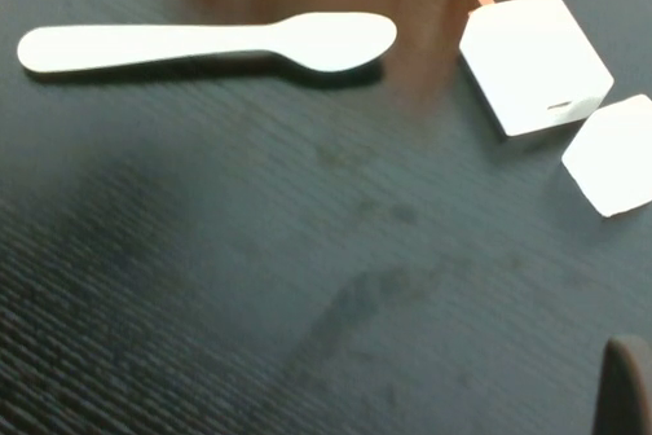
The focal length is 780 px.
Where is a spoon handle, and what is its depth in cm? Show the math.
Pixel: (80, 47)
Opposite edges: (18, 50), (268, 44)
Apparent size = √((268 − 18)² + (50 − 44)²) = 250 px
Physical size ≈ 10.4 cm
Distance from the camera = focal length × physical size / apparent size = 780 × 10.4 / 250 = 32.4 cm
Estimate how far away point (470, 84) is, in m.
0.36
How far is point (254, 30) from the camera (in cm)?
35.3
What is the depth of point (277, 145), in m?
0.33
